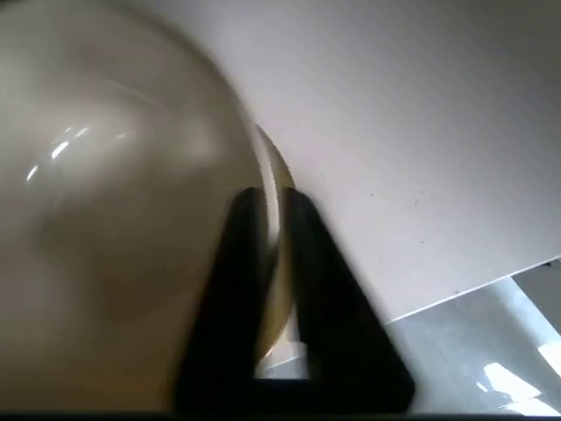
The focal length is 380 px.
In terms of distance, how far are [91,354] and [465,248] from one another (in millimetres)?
162

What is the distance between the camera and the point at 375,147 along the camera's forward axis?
172mm

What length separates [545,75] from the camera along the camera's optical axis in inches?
6.45

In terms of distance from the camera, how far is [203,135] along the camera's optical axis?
0.168 meters

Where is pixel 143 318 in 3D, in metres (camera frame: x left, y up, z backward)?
(0.062, -0.049, -0.168)

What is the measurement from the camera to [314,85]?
17.7cm

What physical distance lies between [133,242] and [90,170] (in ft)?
0.136

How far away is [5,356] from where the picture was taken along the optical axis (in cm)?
14.7

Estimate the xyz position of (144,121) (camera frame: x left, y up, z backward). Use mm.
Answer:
(63, 41, -171)

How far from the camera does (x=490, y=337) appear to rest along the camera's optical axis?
1.771 ft

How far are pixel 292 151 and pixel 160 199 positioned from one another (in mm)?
65

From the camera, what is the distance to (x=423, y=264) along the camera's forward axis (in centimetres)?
16.5

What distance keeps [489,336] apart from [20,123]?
585 millimetres

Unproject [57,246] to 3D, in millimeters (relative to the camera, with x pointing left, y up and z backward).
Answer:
(107, -17, -174)

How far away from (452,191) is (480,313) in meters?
0.451

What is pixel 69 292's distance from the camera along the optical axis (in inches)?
6.68

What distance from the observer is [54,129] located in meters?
0.171

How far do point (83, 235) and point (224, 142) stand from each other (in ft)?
0.272
